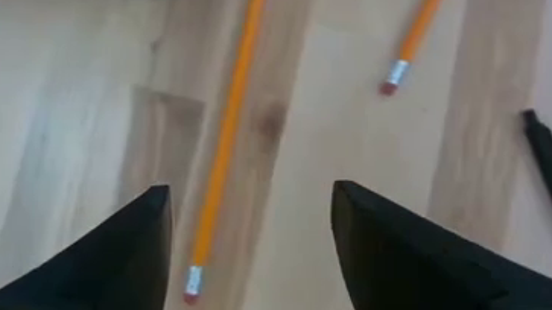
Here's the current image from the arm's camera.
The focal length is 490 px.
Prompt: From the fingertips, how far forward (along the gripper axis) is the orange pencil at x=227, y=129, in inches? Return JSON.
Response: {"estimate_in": 5.9}

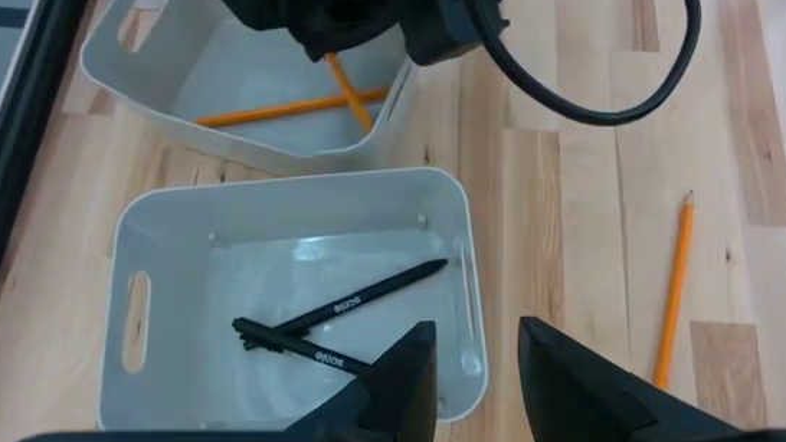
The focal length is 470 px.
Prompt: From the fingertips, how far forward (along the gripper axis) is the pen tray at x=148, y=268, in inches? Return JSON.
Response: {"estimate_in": 6.2}

